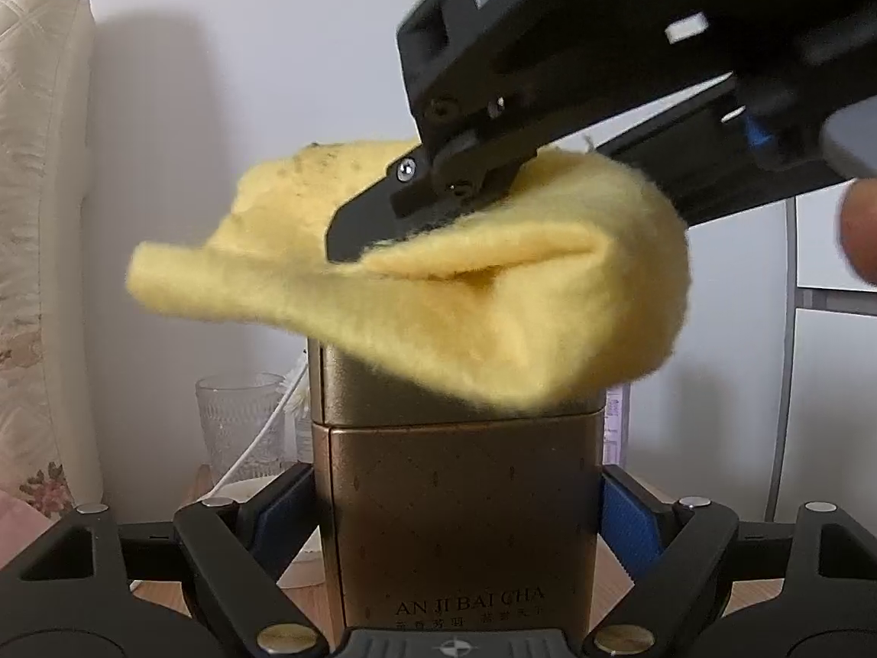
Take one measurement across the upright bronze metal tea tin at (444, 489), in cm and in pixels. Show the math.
Real size ≈ 5.9 cm
Opposite edges: (315, 488), (599, 492)
Size in pixels = √((599 - 315)² + (492 - 488)²) = 284 px
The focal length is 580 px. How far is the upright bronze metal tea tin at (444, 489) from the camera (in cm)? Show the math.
Distance from the camera = focal length × real size / size in pixels = 580 × 5.9 / 284 = 12.0 cm
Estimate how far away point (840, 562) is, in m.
0.07
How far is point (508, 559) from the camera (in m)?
0.11
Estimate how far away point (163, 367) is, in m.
0.49
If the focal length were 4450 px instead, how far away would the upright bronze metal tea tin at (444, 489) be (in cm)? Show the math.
Distance from the camera = focal length × real size / size in pixels = 4450 × 5.9 / 284 = 92.4 cm
